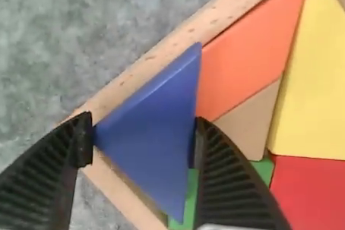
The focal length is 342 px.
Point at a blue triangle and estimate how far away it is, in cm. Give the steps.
Location: (158, 133)
Edge pixels: (96, 124), (194, 133)
Span in the image = √((194 − 96)² + (133 − 124)²) = 98 px
True span ≈ 3.6 cm
Depth = focal length × true span / span in the image = 342 × 3.6 / 98 = 12.6 cm
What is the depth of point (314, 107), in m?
0.131
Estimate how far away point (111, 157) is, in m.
0.126
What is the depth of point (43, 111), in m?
0.143
